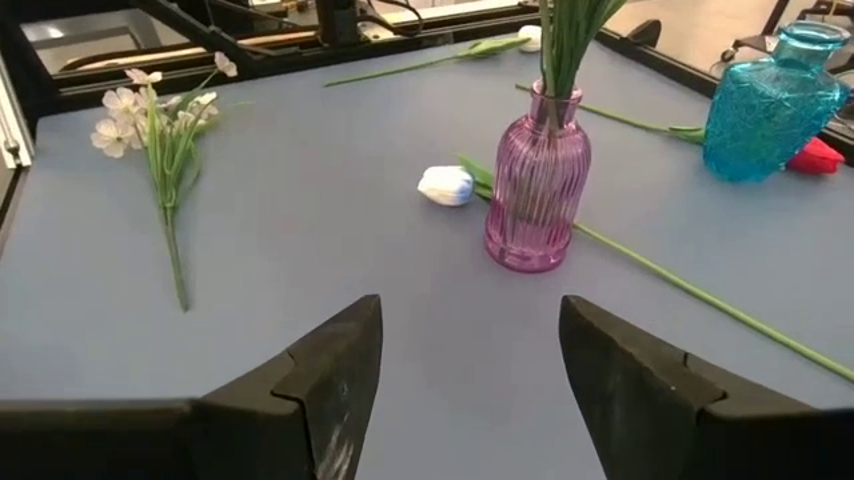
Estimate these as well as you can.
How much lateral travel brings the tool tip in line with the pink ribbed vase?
5.1cm right
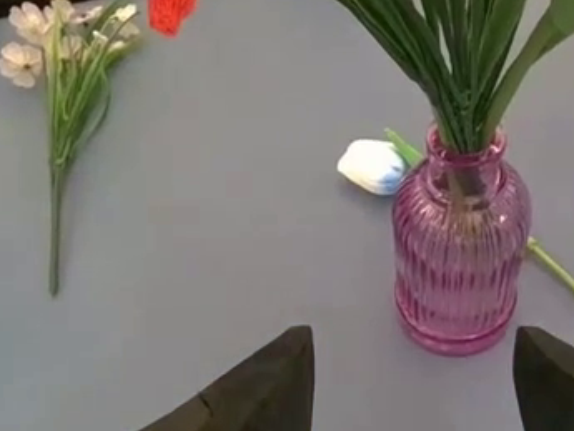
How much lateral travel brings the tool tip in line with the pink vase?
2.7cm right
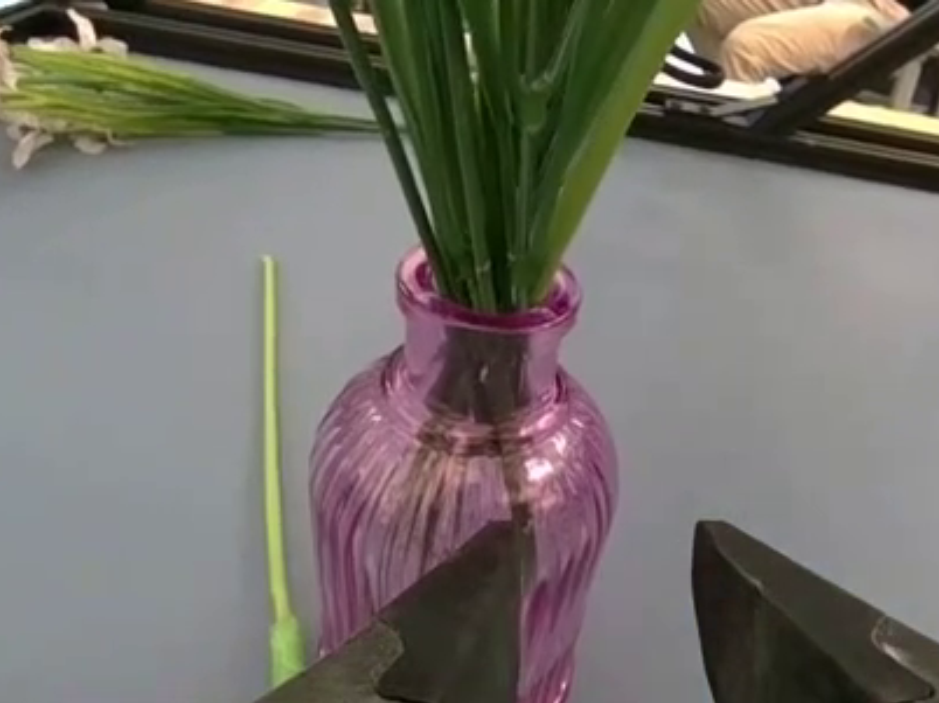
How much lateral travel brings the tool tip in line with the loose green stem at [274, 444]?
10.3cm left
